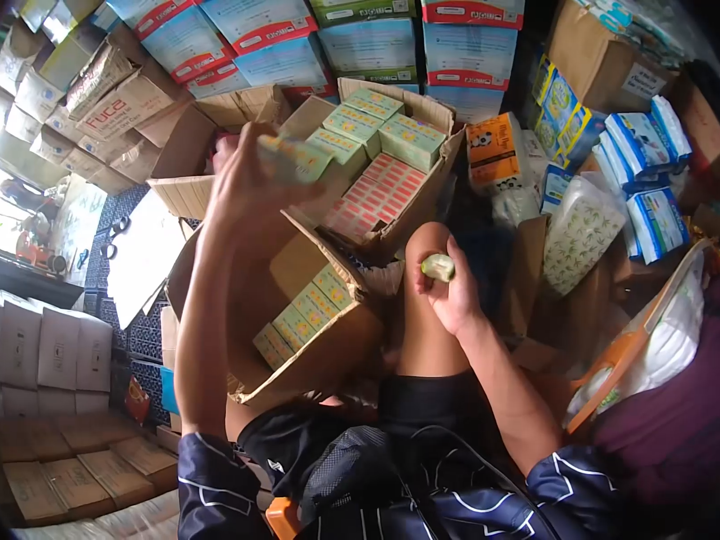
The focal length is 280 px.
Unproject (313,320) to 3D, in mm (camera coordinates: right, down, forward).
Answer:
(-106, 115, 621)

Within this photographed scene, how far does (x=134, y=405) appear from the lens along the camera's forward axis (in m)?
0.972

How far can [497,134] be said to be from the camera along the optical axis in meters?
0.801

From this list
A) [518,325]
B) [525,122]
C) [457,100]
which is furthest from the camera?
[525,122]

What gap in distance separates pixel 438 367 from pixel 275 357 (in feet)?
1.282

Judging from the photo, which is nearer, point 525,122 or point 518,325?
point 518,325

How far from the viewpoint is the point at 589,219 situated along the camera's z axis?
1.631ft

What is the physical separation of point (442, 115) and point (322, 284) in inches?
19.44

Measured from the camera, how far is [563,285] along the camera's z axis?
2.203 feet

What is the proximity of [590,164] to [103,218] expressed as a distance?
9.559ft

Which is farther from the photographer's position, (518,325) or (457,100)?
(457,100)

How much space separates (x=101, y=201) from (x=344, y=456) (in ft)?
9.887

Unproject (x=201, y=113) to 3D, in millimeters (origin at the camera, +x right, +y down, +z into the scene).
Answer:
(-638, -640, 861)

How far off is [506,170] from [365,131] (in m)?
0.502

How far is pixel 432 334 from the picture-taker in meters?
0.417

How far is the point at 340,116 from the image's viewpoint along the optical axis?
0.595 meters

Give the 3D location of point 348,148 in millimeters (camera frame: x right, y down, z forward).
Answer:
(-24, -273, 584)

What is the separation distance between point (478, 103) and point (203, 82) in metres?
1.055

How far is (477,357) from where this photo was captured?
33.8 cm

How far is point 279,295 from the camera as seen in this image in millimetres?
763

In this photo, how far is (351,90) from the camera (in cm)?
63.2

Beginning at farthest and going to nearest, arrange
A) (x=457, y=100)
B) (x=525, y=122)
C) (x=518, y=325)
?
(x=525, y=122)
(x=457, y=100)
(x=518, y=325)
